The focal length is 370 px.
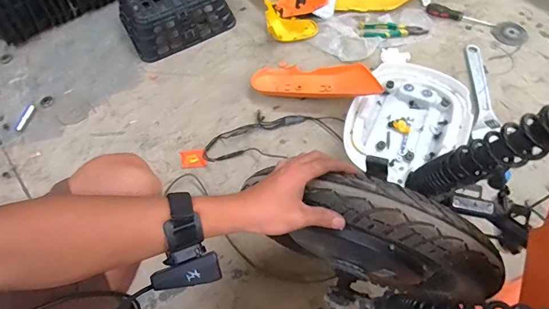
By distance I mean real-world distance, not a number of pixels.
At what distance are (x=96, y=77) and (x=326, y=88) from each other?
658 mm

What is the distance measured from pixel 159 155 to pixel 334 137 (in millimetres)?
437

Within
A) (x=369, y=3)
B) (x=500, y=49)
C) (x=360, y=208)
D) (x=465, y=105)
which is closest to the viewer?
(x=360, y=208)

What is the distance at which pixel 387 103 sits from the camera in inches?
37.85

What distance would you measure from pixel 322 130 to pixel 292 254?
0.320m

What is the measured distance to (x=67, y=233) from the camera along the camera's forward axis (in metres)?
0.324

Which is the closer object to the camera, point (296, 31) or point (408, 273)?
point (408, 273)

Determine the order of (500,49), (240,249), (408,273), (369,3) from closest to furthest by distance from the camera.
(408,273)
(240,249)
(500,49)
(369,3)

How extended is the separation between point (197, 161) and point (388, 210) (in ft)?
1.916

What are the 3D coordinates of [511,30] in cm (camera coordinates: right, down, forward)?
(68.7, -36.2, 108.2)

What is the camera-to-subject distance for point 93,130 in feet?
3.151

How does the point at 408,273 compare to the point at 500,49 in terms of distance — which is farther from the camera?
the point at 500,49

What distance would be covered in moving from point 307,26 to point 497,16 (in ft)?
1.874

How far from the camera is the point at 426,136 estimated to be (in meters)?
0.918

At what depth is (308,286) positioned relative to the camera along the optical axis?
766 mm

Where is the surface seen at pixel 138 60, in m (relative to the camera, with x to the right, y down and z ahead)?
(-0.402, -0.280, 1.088)

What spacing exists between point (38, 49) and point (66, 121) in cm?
28.8

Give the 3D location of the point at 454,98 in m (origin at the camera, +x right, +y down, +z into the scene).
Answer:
(0.456, -0.143, 0.951)

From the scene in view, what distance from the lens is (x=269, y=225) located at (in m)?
0.410

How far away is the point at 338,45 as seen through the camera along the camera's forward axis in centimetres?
107.5

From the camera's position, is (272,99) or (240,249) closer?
(240,249)

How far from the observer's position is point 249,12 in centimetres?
117.6

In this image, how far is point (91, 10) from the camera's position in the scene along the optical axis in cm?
115.9
